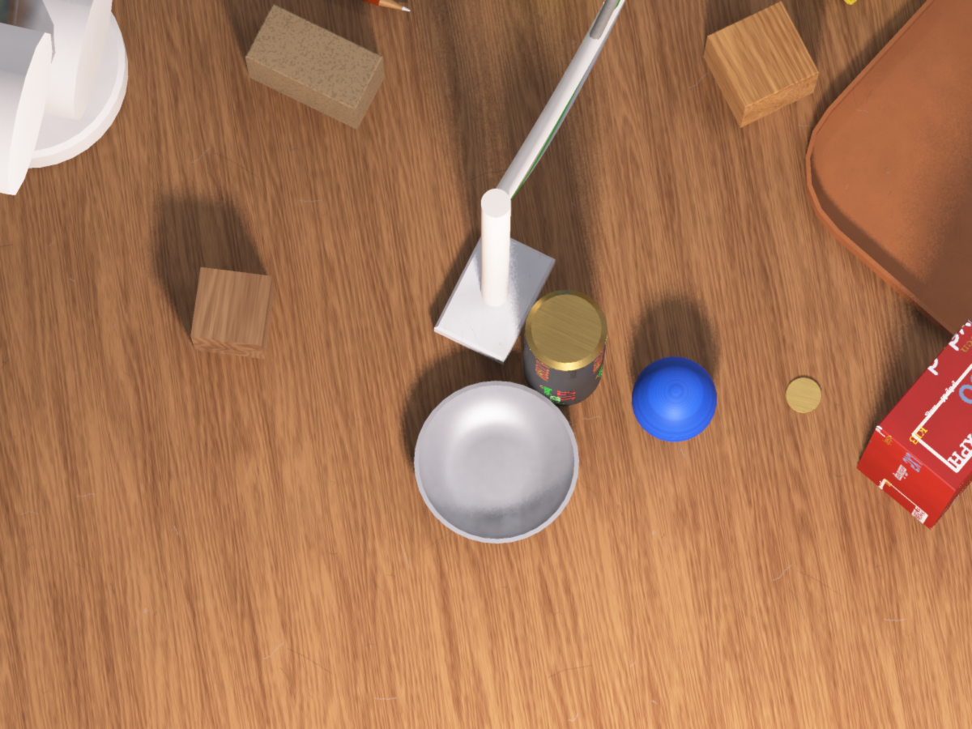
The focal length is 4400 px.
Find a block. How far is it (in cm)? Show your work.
Pixel: (760, 63)
Edge pixels: (718, 84), (804, 42)
Apparent span = √((804 − 718)² + (84 − 42)²) = 96 px
True span ≈ 6.6 cm
Depth = focal length × true span / apparent span = 4400 × 6.6 / 96 = 302.5 cm
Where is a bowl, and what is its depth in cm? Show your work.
Pixel: (496, 462)
Edge pixels: (439, 404), (554, 519)
Apparent span = √((554 − 439)² + (519 − 404)²) = 163 px
True span ≈ 10.8 cm
Depth = focal length × true span / apparent span = 4400 × 10.8 / 163 = 291.5 cm
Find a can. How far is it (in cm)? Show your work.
Pixel: (564, 347)
Edge pixels: (524, 345), (604, 350)
Apparent span = √((604 − 524)² + (350 − 345)²) = 80 px
True span ≈ 5.1 cm
Depth = focal length × true span / apparent span = 4400 × 5.1 / 80 = 280.5 cm
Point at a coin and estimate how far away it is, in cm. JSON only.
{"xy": [803, 395], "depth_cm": 294.6}
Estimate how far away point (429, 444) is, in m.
2.926
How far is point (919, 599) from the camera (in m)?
2.922
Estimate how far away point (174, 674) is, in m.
2.912
